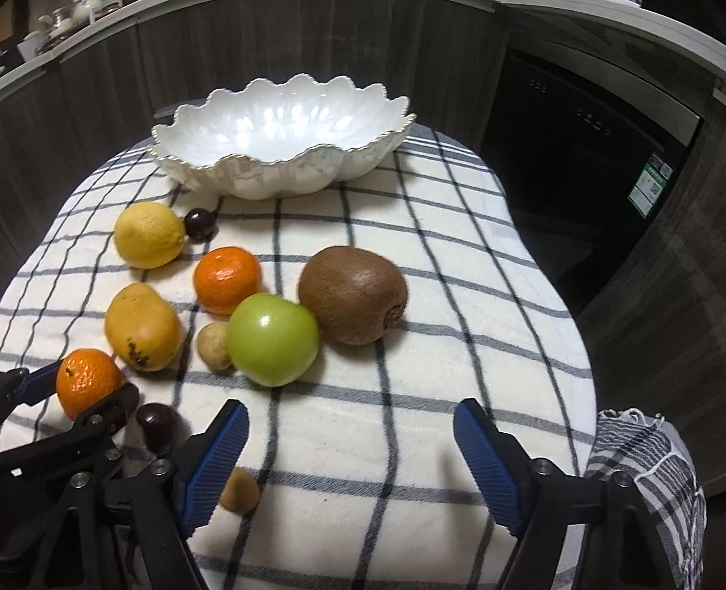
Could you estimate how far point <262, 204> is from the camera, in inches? 10.9 in
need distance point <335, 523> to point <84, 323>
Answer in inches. 9.2 in
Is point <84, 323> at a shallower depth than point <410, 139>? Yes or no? Yes
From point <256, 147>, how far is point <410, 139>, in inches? 8.1 in
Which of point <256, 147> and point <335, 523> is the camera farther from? Point <256, 147>
